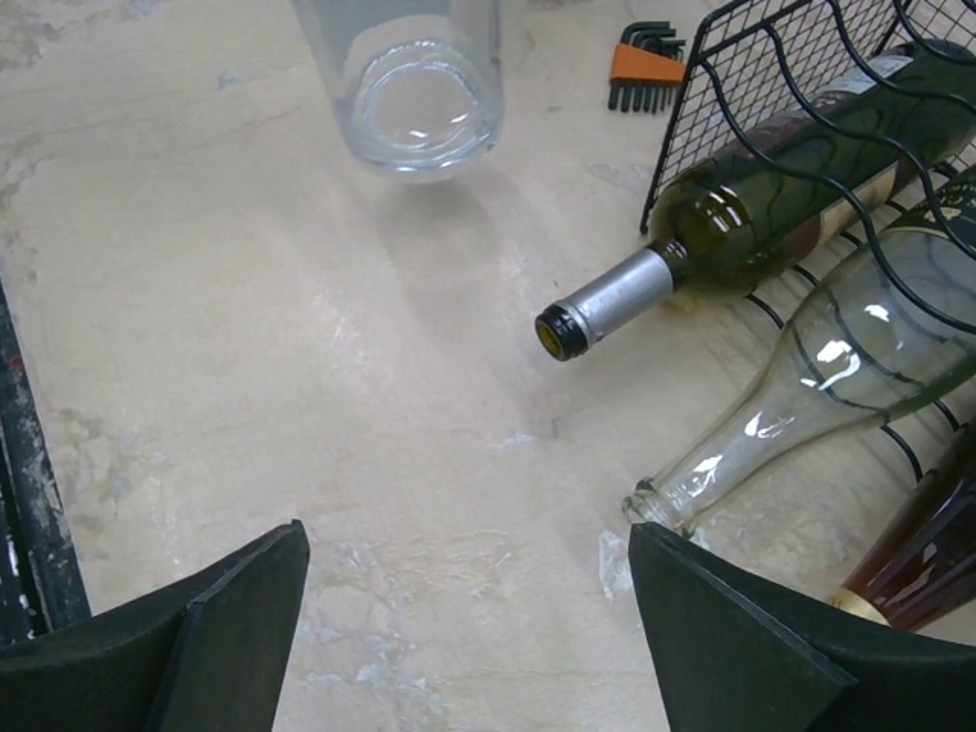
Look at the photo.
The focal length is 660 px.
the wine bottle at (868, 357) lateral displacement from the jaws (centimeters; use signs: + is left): -18.4
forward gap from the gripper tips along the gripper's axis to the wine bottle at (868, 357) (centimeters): 14.3
